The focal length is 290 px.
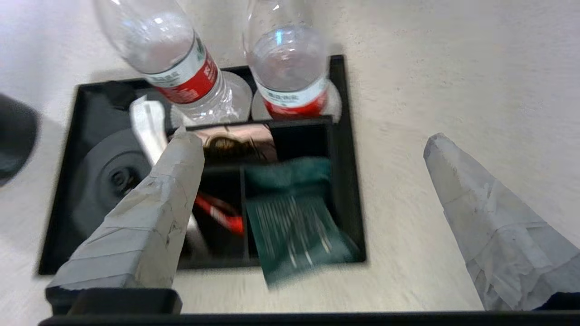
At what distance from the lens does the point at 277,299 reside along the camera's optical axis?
0.27 metres

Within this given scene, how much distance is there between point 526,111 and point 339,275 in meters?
0.25

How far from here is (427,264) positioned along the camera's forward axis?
0.26 m

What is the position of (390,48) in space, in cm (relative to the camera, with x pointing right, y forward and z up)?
(11.3, 33.7, 13.4)

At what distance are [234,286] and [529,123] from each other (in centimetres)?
33.2

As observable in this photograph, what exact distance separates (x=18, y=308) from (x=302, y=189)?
12.31 inches

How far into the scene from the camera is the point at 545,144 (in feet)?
0.93

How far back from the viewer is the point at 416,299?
0.26 metres

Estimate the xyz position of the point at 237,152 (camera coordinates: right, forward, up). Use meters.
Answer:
(-0.047, 0.248, 0.010)

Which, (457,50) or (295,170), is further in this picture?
(457,50)

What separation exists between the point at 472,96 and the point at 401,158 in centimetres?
10.4

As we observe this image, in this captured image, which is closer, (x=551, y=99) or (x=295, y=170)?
(x=295, y=170)

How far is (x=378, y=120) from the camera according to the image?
314 mm

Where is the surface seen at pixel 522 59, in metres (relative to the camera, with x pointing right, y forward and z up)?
(0.248, 0.313, 0.114)

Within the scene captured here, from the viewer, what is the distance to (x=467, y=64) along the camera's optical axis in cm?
31.9

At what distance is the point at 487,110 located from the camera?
11.83 inches

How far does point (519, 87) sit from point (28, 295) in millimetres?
546

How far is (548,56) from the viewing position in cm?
31.1

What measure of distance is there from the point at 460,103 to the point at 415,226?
0.14 metres

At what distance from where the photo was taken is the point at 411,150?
297mm
